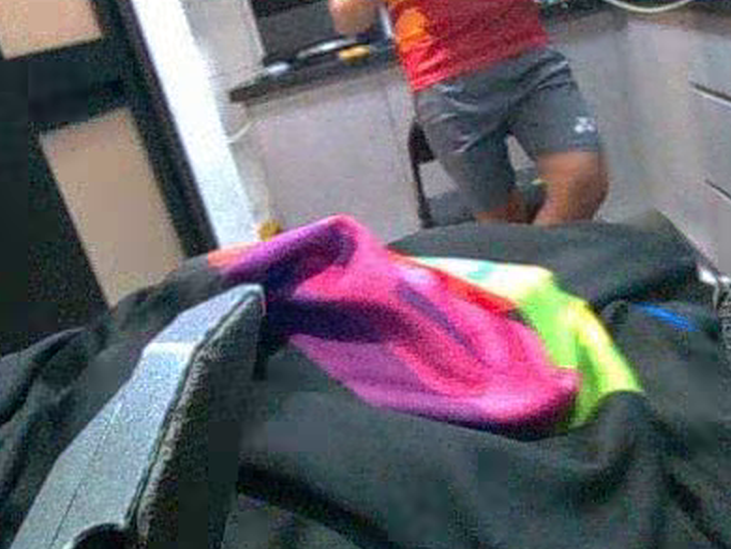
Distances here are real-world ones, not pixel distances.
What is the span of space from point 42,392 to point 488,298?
0.12 meters

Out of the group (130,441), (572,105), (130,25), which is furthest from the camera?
(572,105)

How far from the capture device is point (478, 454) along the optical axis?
0.15 m

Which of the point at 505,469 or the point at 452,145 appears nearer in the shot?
the point at 505,469

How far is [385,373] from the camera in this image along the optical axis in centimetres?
17.1

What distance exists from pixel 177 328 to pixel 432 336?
87mm

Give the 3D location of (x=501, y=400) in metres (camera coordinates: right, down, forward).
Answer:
(0.029, 0.026, 0.162)

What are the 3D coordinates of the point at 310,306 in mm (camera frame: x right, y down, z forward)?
(-12, 7, 176)

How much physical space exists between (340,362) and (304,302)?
0.052 feet

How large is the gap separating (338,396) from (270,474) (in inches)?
0.89

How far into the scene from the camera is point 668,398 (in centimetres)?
16.6

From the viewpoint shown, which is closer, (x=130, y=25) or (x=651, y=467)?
(x=651, y=467)

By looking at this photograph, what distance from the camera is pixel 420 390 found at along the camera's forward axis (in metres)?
0.17

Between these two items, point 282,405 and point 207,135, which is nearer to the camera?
point 282,405

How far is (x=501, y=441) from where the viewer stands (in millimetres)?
150

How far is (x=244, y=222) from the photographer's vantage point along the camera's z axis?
122.4 centimetres

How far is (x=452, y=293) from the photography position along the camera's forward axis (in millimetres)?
184

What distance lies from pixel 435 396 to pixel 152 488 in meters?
0.10

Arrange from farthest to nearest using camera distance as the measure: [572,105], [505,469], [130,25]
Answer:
[572,105] > [130,25] > [505,469]

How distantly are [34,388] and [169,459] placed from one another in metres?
0.15

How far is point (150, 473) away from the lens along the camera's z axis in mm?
75

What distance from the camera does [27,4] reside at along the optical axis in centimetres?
84.9

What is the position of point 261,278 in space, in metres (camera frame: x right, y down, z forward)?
(-0.023, 0.001, 0.177)
